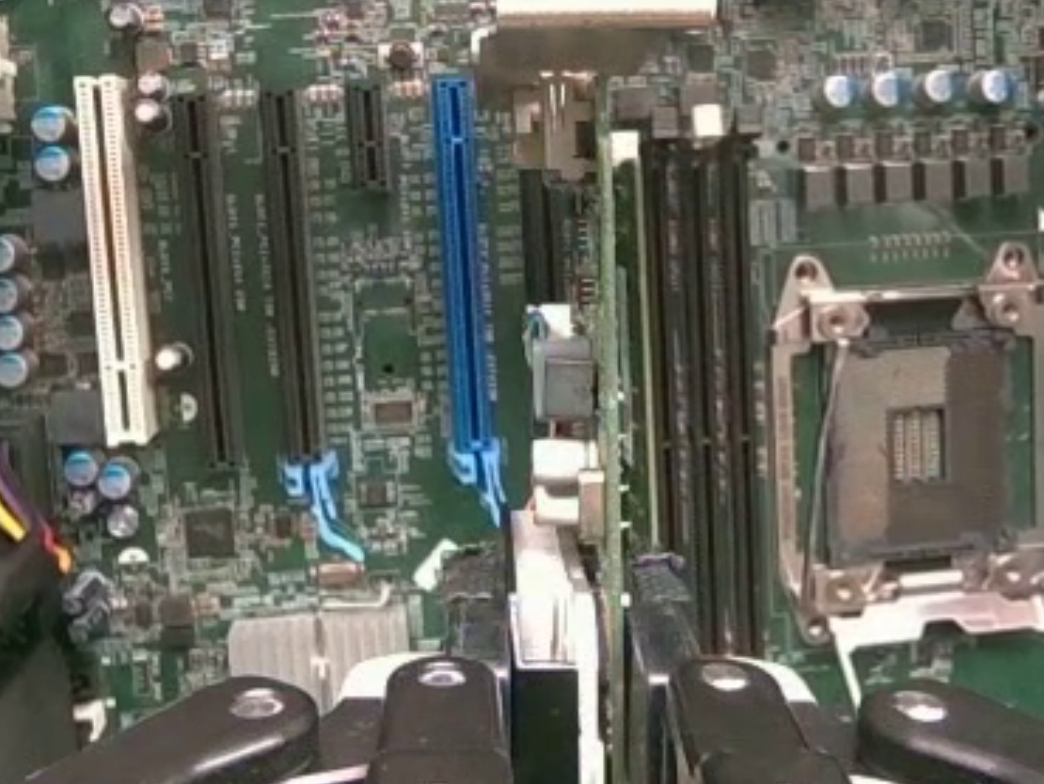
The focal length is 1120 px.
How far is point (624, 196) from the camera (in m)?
0.266
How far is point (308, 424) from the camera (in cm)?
26.8
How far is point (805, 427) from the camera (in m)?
0.285
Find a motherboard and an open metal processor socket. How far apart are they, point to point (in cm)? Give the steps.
Motherboard: at (356, 345), depth ≈ 27.3 cm
Open metal processor socket: at (926, 438), depth ≈ 28.9 cm
Offset across the image ≈ 14.9 cm
Depth offset = 28.9 − 27.3 = 1.6 cm
Straight-line distance = √(offset across the image² + depth offset²) = √(14.9² + 1.6²) = 15.0 cm
